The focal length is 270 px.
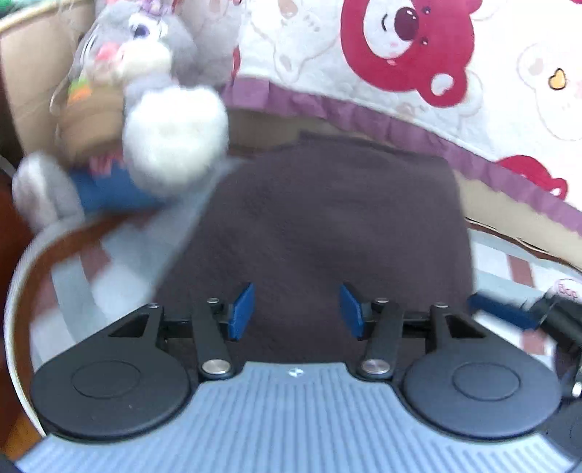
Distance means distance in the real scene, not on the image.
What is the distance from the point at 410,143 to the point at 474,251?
189 millimetres

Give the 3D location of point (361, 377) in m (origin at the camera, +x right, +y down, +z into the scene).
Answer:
(0.017, 0.037, 0.062)

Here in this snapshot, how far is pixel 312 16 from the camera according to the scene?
275 millimetres

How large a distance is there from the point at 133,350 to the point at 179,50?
0.365 meters

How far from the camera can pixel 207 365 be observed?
0.063 m

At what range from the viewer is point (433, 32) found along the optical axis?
0.795ft

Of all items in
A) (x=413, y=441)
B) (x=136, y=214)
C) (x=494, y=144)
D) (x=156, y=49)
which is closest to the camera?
(x=413, y=441)

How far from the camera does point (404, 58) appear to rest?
0.280 metres

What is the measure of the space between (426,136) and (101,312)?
1.606ft

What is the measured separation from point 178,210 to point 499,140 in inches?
20.00

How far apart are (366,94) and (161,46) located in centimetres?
28.0

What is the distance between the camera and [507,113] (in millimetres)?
267

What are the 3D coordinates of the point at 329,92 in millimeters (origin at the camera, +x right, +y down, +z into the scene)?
(49, -196, 343)

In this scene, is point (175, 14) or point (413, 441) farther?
point (175, 14)

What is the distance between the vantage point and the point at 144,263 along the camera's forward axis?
0.333 meters

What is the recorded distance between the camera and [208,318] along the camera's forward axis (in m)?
0.090

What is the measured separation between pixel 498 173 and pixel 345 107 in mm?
262

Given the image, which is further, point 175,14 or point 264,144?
point 264,144

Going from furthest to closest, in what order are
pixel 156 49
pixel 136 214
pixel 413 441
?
pixel 136 214 → pixel 156 49 → pixel 413 441

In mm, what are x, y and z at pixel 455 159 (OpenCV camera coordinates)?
(242, -109, 346)

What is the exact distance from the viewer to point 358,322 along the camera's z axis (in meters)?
0.102

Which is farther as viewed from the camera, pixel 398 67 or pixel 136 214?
pixel 136 214

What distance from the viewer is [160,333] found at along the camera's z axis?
78 millimetres
